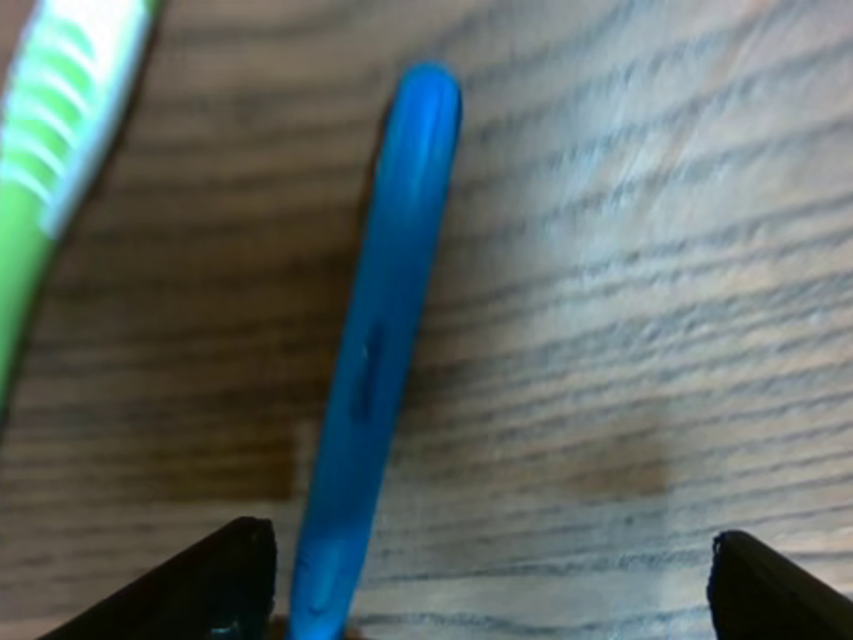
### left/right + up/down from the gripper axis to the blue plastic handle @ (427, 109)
left: 0.9 cm; up: 6.3 cm

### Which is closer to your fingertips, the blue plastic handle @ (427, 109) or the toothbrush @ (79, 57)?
the blue plastic handle

